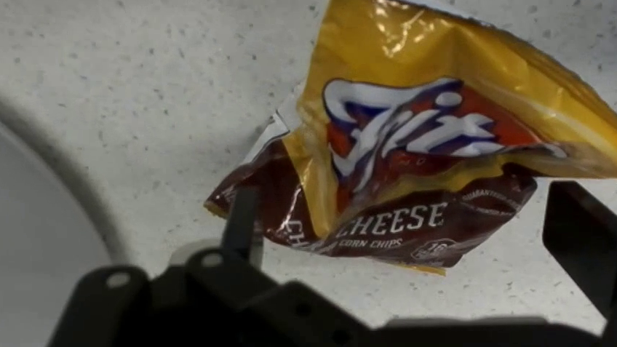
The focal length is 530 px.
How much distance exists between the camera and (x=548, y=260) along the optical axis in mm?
255

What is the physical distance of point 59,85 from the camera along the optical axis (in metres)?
0.199

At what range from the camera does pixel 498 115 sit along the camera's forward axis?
157mm

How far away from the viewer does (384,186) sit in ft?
0.636

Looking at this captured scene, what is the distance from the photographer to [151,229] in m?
0.245

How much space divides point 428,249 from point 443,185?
0.037 metres

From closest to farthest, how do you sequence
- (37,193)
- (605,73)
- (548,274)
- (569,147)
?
(569,147) < (605,73) < (37,193) < (548,274)

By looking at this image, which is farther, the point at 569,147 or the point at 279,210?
the point at 279,210

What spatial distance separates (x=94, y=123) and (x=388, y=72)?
126mm

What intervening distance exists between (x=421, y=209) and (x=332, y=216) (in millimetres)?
39

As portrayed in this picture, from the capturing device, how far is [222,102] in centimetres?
20.2

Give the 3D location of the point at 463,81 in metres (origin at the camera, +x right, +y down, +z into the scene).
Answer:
(0.045, -0.026, 0.152)

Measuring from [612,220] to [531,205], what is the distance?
105 millimetres

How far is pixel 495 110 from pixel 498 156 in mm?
40

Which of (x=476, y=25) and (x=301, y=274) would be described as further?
(x=301, y=274)

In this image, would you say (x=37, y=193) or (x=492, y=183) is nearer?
(x=492, y=183)

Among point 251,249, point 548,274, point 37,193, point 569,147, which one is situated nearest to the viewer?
point 251,249

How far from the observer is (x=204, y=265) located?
11.0cm

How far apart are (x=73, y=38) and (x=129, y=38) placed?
0.066ft

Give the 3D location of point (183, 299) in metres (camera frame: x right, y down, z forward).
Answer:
(-0.026, 0.026, 0.110)

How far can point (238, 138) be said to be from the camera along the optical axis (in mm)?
213

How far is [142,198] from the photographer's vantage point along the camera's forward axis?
23.4cm

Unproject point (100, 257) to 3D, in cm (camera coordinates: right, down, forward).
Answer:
(-9.4, 3.8, 24.0)
